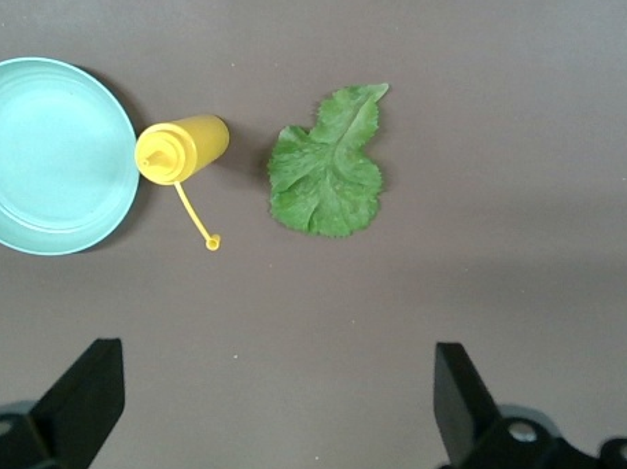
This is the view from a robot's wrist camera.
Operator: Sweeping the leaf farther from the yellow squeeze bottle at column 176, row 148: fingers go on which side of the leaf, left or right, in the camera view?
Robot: Left
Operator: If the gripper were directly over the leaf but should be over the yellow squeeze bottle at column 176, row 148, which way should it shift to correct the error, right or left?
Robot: Left
